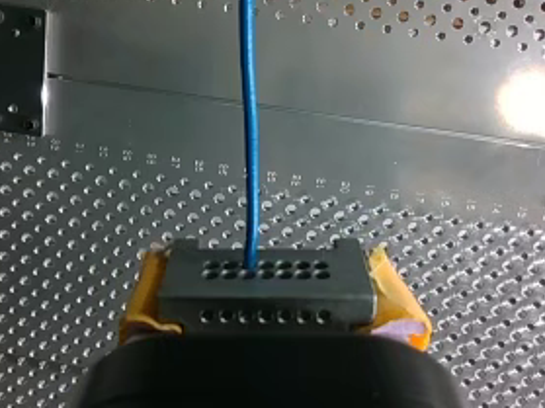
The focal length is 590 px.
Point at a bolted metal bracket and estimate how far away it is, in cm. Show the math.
Location: (12, 24)
Edge pixels: (10, 131), (13, 6)
Size in the image = sqrt((13 - 10)**2 + (131 - 6)**2) = 125 px
Actual size ~ 9.7 cm
Distance = focal length * actual size / size in the image = 590 * 9.7 / 125 = 45.8 cm
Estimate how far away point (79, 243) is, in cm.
50.4
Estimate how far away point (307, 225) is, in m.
0.484
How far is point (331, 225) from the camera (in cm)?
48.2
